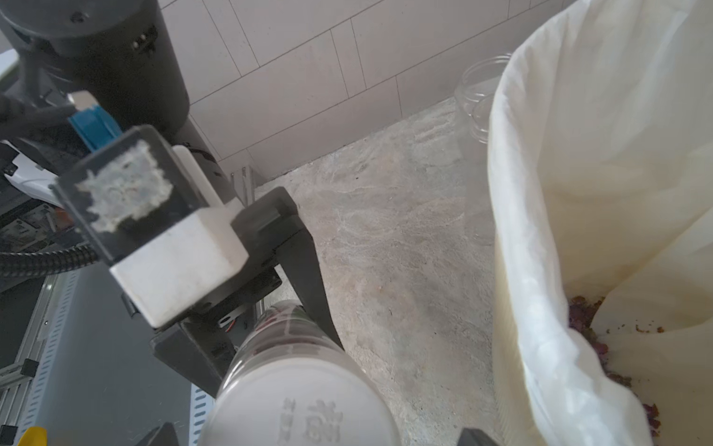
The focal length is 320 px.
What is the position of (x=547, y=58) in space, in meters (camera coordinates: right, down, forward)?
(0.096, -0.077, 0.187)

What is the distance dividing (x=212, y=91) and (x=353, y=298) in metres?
0.47

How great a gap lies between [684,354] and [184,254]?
0.36 metres

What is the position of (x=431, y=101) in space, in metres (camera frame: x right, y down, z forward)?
(0.149, -0.232, 0.724)

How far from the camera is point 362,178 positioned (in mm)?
619

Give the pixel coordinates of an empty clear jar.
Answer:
(475, 95)

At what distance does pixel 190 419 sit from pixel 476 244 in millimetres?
474

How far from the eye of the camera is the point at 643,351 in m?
0.30

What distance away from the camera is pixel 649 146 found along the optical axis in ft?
0.79

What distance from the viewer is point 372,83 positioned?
0.68 metres

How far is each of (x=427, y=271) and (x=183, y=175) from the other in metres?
0.42

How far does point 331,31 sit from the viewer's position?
0.60 metres

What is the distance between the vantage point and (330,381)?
8.8 centimetres

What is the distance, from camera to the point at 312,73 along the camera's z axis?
0.64 m

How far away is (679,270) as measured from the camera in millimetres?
282

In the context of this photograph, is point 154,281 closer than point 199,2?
Yes

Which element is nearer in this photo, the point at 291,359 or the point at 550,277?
the point at 291,359

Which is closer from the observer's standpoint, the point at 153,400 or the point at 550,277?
the point at 550,277
